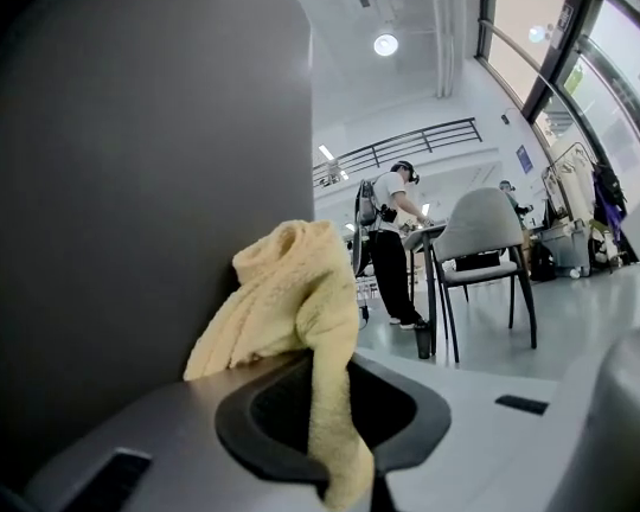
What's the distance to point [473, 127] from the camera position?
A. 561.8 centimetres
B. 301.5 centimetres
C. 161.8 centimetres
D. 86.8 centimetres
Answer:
B
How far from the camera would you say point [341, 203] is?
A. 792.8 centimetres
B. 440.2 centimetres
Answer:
B
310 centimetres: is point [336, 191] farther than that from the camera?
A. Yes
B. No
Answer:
A
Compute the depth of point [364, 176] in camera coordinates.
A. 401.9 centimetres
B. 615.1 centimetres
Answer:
A
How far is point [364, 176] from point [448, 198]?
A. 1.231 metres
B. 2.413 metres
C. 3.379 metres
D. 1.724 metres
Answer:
C
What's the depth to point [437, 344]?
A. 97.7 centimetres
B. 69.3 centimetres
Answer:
A
